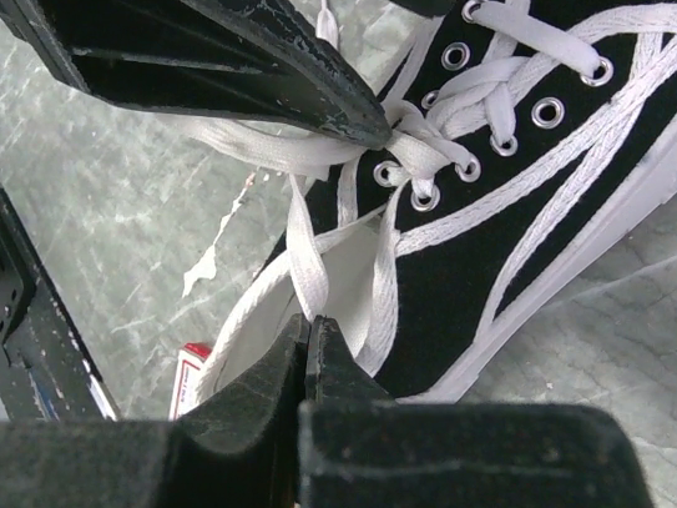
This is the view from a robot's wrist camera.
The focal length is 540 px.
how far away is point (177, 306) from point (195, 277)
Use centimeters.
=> 2.3
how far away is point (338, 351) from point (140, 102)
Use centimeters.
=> 8.5
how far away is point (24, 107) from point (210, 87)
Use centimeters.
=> 38.6
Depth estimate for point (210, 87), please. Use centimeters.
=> 14.5
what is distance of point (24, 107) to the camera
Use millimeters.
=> 447
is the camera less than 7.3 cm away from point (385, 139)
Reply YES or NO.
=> NO
